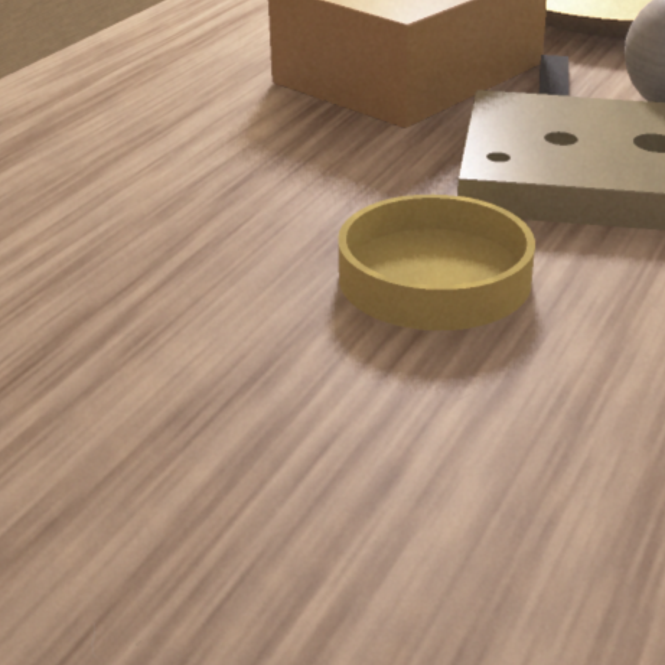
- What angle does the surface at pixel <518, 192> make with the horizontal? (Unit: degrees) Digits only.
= 90
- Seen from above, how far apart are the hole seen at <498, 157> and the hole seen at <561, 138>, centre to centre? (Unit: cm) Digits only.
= 3.4
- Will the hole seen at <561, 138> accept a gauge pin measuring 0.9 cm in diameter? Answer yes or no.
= Yes
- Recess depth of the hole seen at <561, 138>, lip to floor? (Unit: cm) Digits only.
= 0.5
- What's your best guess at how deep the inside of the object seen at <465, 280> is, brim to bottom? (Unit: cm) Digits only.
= 1.3
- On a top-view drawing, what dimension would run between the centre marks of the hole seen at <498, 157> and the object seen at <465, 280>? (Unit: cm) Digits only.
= 7.4
